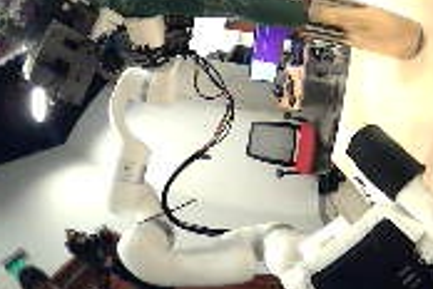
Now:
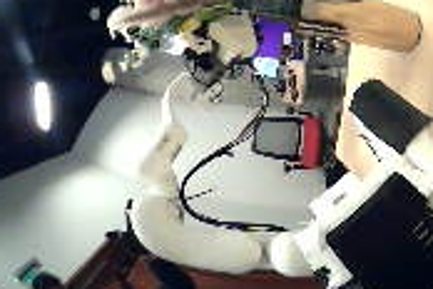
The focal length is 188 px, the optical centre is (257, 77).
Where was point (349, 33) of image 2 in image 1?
[350, 37]
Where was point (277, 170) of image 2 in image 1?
[270, 174]
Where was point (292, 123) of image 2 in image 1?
[287, 128]
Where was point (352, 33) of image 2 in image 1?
[352, 37]
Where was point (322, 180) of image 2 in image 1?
[315, 185]
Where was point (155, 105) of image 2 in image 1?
[151, 104]
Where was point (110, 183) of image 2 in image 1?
[102, 179]
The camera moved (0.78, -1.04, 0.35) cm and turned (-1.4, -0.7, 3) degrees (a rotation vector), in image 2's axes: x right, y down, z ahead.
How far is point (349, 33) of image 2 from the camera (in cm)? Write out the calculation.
Match in image 1: (350, 37)
Lens distortion: too large to triangulate
Depth ~ 34.9 cm
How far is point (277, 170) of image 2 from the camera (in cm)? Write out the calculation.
Match in image 1: (270, 174)
Lens distortion: too large to triangulate
Depth ~ 219.3 cm
